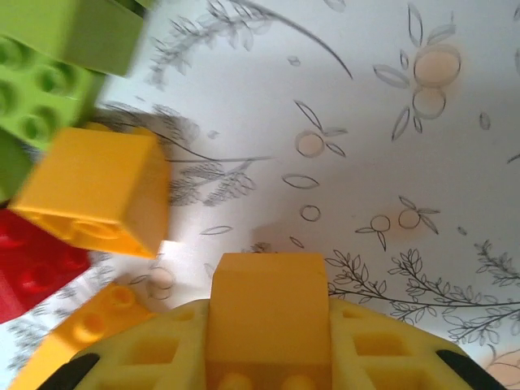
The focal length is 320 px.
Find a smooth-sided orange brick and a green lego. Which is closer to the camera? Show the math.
Smooth-sided orange brick: pixel (268, 333), depth ≈ 7.5 cm
Green lego: pixel (47, 95), depth ≈ 9.6 cm
Compare the depths: 7.5 < 9.6
Answer: smooth-sided orange brick
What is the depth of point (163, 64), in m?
0.101
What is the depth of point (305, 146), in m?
0.101
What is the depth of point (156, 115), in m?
0.105
